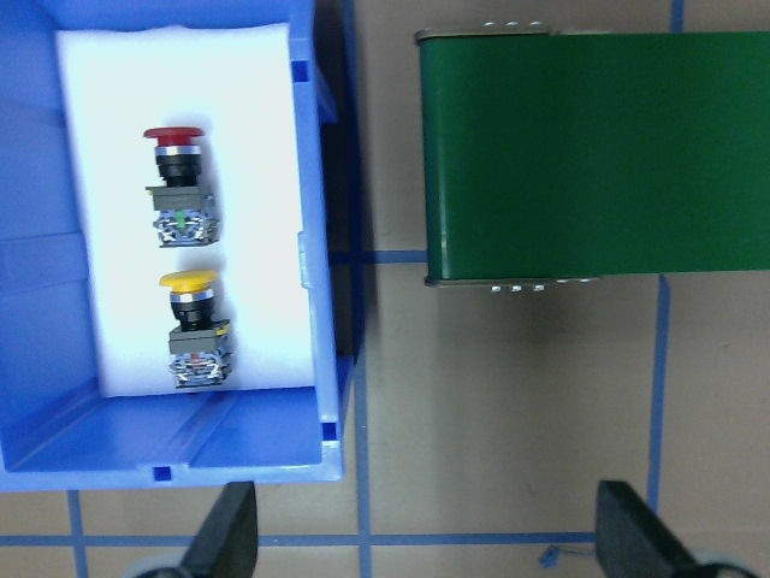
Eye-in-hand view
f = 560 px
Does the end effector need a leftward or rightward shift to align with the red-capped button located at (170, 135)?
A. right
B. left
B
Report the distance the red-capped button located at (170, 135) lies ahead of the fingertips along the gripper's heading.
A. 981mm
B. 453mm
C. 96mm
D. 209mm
D
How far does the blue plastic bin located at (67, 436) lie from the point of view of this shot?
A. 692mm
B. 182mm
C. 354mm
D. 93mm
C
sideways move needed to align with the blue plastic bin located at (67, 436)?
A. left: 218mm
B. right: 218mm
A
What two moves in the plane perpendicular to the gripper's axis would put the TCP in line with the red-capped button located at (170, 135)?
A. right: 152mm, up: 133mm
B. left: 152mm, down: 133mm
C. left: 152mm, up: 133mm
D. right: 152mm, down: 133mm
C
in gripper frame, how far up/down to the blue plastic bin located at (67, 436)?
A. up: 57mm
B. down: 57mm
B
